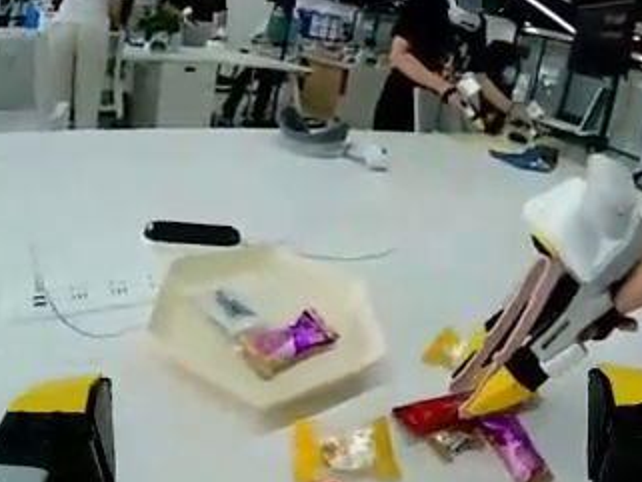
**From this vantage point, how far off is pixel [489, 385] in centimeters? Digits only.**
28

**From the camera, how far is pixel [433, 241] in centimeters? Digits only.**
64

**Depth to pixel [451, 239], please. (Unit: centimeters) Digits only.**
66

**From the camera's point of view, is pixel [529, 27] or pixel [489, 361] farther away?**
pixel [529, 27]

